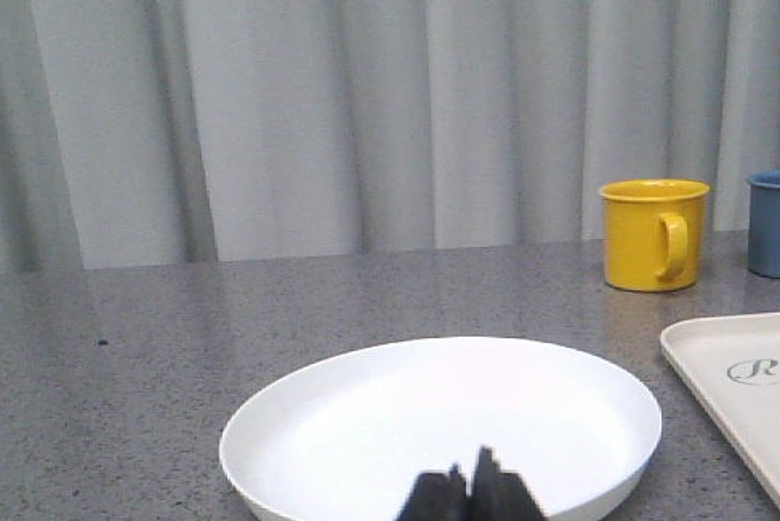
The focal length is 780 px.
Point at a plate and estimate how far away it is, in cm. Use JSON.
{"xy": [327, 449], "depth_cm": 35.7}
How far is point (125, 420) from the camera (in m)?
0.401
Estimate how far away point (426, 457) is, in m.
0.346
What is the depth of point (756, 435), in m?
0.341
